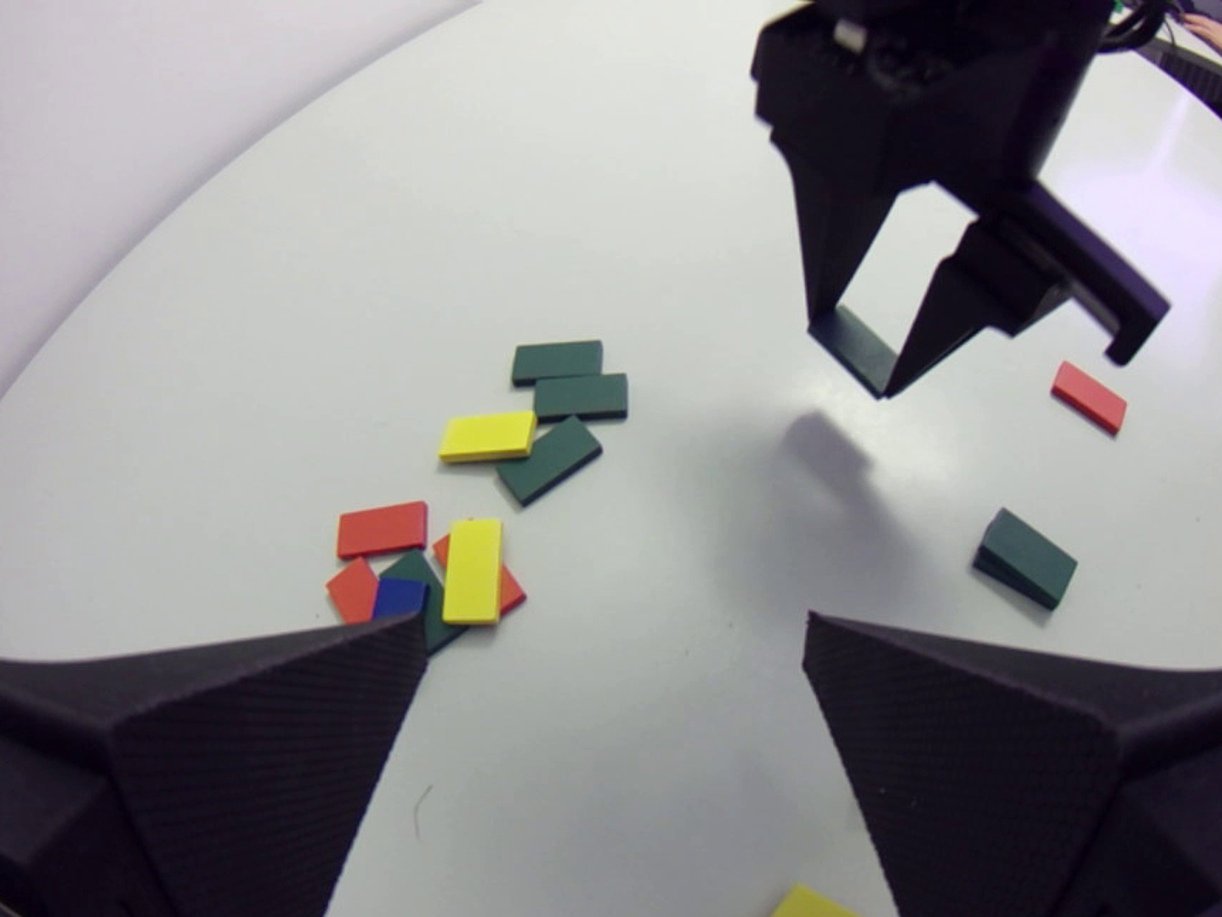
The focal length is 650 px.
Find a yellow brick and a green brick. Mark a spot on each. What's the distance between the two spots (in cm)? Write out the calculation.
Yellow brick: pixel (484, 437), depth: about 27.7 cm
Green brick: pixel (541, 359), depth: about 30.1 cm
Offset across the image: about 4.4 cm
Depth offset = 30.1 - 27.7 = 2.4 cm
Straight-line distance = sqrt(offset across the image^2 + depth offset^2) = sqrt(4.4^2 + 2.4^2) = 5.0 cm
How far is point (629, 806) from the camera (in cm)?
20.2
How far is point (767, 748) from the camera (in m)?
0.21
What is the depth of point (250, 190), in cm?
46.2
